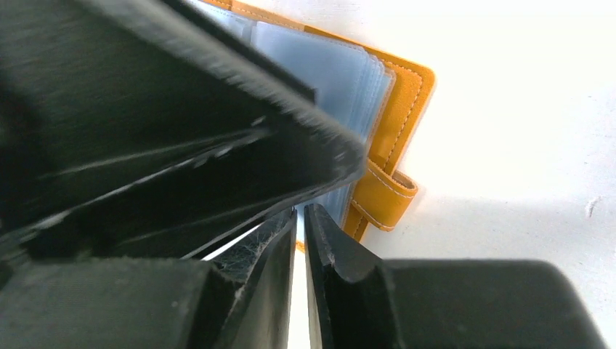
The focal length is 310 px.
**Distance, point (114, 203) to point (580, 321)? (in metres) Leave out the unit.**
0.081

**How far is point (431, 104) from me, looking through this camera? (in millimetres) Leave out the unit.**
123

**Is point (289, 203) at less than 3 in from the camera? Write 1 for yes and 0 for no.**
0

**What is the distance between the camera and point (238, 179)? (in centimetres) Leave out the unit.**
8.5

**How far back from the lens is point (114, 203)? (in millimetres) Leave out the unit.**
70

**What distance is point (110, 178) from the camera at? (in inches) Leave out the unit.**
2.7

